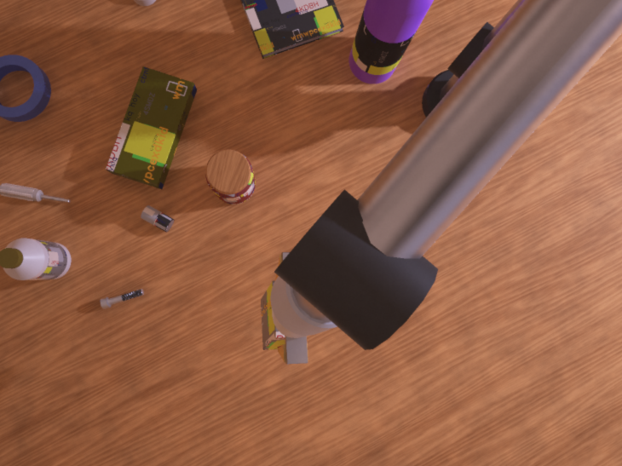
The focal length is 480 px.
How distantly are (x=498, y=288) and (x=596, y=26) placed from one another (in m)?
0.630

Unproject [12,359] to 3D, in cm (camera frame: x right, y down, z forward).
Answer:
(-50.7, 21.6, 79.8)

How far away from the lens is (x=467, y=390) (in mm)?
843

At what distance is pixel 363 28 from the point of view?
74.3cm

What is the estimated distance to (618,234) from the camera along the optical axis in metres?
0.887

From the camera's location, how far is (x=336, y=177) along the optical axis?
0.863 meters

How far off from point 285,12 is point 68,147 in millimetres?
459

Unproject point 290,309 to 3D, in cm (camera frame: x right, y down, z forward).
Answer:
(-1.8, 6.8, 42.2)

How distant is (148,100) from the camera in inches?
32.23

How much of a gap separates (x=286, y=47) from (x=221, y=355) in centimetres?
56.3

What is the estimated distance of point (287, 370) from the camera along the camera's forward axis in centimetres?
82.6

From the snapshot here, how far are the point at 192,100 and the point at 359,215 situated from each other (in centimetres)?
61.9

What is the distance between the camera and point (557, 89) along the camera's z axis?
1.013ft

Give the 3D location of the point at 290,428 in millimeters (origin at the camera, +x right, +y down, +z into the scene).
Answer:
(-36, 336, 818)

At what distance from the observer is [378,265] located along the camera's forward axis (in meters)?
0.322

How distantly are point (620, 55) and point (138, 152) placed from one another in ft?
2.985

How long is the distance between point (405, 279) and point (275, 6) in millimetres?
713

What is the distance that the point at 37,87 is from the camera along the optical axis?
0.818 meters

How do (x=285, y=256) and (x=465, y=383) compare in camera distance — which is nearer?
(x=285, y=256)
